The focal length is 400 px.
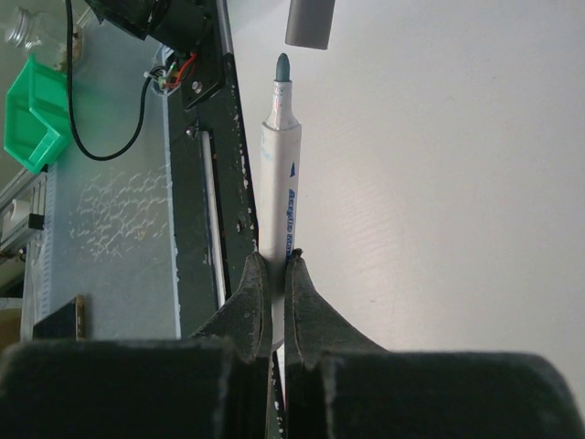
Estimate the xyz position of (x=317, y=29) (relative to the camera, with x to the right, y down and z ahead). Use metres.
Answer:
(0.007, -0.051, 0.107)

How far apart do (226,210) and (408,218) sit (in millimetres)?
200

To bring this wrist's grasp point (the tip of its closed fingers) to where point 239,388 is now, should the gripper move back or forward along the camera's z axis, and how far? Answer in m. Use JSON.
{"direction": "back", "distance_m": 0.109}

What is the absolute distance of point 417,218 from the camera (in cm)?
29.2

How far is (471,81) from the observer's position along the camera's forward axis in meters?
0.29

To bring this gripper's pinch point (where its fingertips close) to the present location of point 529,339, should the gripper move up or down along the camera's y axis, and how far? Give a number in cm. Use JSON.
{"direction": "down", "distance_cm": 5.5}

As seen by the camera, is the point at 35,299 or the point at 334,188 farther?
the point at 35,299

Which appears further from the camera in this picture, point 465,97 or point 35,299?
point 35,299

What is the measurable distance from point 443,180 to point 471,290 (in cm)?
7.9

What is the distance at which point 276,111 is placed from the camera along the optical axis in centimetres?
11.6

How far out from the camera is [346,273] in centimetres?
31.9

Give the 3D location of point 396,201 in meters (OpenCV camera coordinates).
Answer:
(0.079, -0.014, 0.304)

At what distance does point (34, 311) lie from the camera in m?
0.67

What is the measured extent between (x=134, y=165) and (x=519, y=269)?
48.7cm

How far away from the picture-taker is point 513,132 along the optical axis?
0.860 ft

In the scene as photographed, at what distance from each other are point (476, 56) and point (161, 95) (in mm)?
410

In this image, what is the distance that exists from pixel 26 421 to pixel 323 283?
30.7 centimetres

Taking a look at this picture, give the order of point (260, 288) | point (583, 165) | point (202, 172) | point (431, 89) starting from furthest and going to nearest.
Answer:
point (202, 172) → point (431, 89) → point (583, 165) → point (260, 288)

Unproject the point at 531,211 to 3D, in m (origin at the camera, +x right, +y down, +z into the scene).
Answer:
(0.149, -0.005, 0.247)

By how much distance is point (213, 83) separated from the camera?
46.1 centimetres

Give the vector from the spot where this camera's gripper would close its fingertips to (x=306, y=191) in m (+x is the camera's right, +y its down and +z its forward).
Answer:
(0.018, -0.042, 0.209)

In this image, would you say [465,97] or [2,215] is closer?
[465,97]

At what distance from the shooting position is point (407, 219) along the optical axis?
296 mm

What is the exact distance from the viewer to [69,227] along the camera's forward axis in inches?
25.39

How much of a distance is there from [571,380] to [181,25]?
49.6 centimetres

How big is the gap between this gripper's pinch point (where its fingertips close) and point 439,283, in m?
0.17

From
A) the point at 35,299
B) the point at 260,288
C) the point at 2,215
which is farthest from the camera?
the point at 2,215
